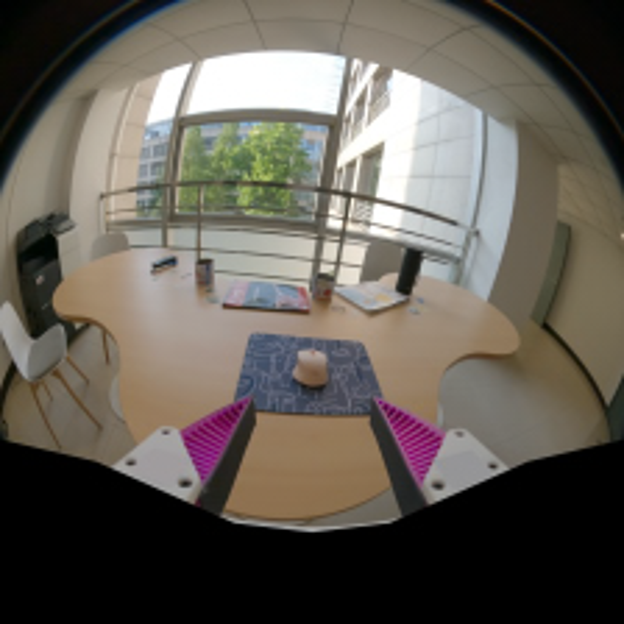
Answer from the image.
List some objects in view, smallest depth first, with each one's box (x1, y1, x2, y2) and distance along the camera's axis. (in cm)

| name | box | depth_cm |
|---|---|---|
| dark blue placemat | [234, 334, 382, 415] | 54.7 |
| magazine | [223, 281, 309, 312] | 82.5 |
| magazine | [334, 281, 410, 312] | 94.2 |
| black cylindrical bottle | [396, 248, 423, 295] | 99.7 |
| white chair | [359, 240, 404, 281] | 174.6 |

